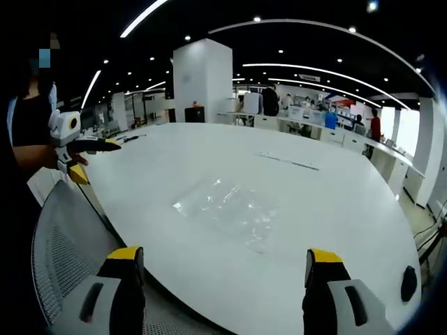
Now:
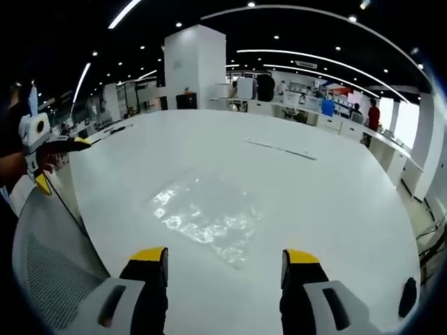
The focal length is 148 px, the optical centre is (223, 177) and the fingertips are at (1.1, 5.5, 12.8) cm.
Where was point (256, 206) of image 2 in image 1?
[270, 208]
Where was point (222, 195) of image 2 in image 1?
[240, 198]
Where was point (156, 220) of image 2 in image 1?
[183, 218]
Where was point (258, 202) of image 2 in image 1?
[272, 204]
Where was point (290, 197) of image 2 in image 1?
[299, 200]
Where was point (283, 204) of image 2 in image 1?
[293, 206]
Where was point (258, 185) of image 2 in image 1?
[271, 191]
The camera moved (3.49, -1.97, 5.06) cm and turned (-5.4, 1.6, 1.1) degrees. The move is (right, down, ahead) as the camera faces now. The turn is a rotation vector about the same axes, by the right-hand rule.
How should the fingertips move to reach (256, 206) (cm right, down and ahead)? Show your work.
In image 1: (270, 208)
Lens distortion: small
With the camera's turn undone = (270, 208) rotated by (5.4, -1.6, -1.1) degrees = (265, 193)
Shift in y = 193 − 206 = -13 px
Pixels from centre = 193 − 177 = 16 px
Depth = (focal length × move down − pixels from centre × move ahead) ÷ shift = (148 × (-1.97) − 16 × 5.06) ÷ (-13) = (-291.56 − 80.96) ÷ (-13) = -372.52 ÷ (-13) = 28.7 cm
Right of the camera ≈ 6.5 cm
Down from the camera ≈ 5.8 cm
From the fingertips = (right, down, depth) − fingertips = (6.5, 5.8, 28.7) − (1.1, 5.5, 12.8) = (5.4, 0.3, 15.9) cm
Is that point where the fingertips would close? no
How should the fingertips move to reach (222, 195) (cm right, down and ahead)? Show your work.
In image 1: (240, 198)
Lens distortion: small
With the camera's turn undone = (240, 198) rotated by (5.4, -1.6, -1.1) degrees = (236, 184)
Shift in x = 236 − 222 = 14 px
Pixels from centre = 236 − 223 = 13 px
Depth = (focal length × move right − pixels from centre × move ahead) ÷ shift = (148 × 3.49 − 13 × 5.06) ÷ 14 = (516.52 − 65.78) ÷ 14 = 450.74 ÷ 14 = 32.2 cm
Right of the camera ≈ -0.3 cm
Down from the camera ≈ 3.7 cm
From the fingertips = (right, down, depth) − fingertips = (-0.3, 3.7, 32.2) − (1.1, 5.5, 12.8) = (-1.4, -1.8, 19.4) cm
Is that point where the fingertips would close? no
